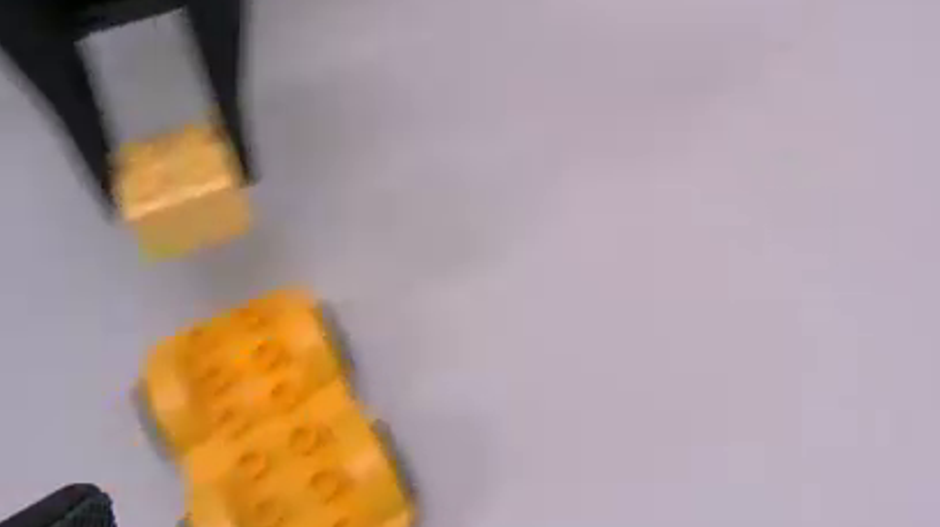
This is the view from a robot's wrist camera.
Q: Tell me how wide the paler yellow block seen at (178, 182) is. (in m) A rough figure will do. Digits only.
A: 0.03
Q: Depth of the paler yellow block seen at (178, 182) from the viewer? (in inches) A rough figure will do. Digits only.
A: 10
